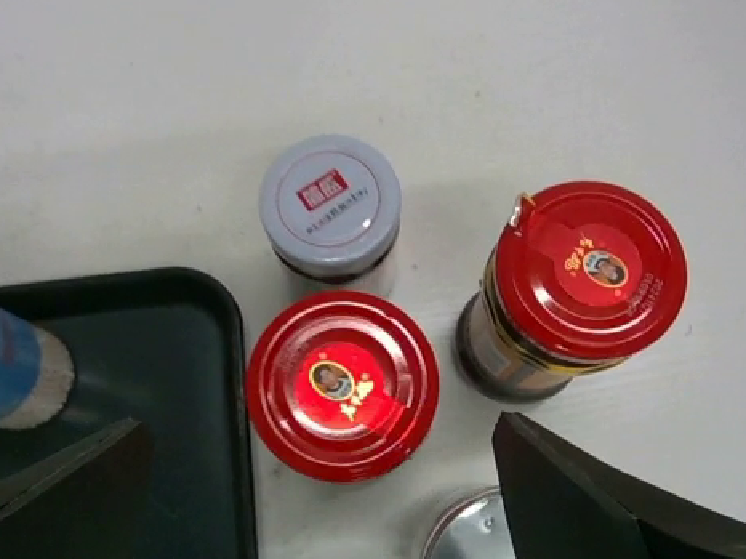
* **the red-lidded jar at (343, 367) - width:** 2.5 inches
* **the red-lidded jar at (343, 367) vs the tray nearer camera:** The red-lidded jar
